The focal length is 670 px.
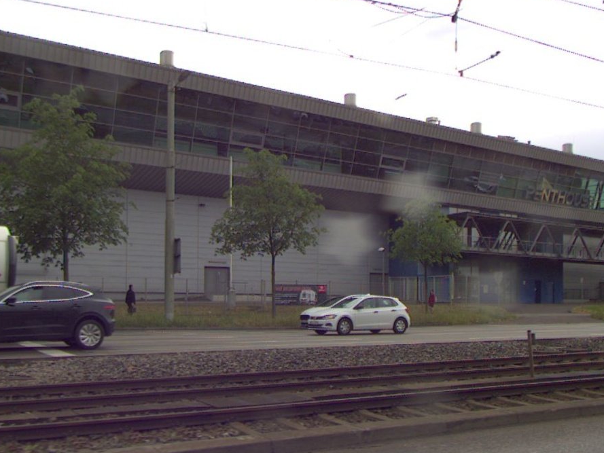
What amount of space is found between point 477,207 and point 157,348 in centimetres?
5653

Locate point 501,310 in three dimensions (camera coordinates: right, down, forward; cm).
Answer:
(1263, 521, 4431)

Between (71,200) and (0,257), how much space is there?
9.56 metres

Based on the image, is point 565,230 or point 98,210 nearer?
point 98,210

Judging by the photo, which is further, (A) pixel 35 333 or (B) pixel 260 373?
(A) pixel 35 333

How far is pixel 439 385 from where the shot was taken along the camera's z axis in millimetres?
10995

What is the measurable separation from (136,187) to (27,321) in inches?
1353

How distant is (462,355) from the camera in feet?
49.0

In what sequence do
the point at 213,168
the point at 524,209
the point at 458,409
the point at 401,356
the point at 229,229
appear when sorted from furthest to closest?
the point at 524,209
the point at 213,168
the point at 229,229
the point at 401,356
the point at 458,409

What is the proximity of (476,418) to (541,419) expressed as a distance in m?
0.88

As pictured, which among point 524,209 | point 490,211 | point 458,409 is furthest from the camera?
point 524,209

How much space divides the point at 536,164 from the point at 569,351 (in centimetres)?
5817

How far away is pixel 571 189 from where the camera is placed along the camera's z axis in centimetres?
7605

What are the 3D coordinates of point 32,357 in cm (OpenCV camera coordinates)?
(-498, 232, 1180)

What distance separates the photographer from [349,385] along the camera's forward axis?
1035 cm

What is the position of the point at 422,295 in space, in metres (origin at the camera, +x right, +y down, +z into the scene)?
(7.12, 4.00, 40.94)

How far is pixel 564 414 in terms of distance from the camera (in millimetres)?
7655

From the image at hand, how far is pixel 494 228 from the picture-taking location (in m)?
69.3

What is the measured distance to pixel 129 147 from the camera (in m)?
44.1

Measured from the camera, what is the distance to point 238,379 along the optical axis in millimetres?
11784

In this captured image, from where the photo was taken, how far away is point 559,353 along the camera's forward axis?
54.2ft

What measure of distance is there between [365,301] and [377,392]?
49.9 ft

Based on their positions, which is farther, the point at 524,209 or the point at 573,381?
the point at 524,209
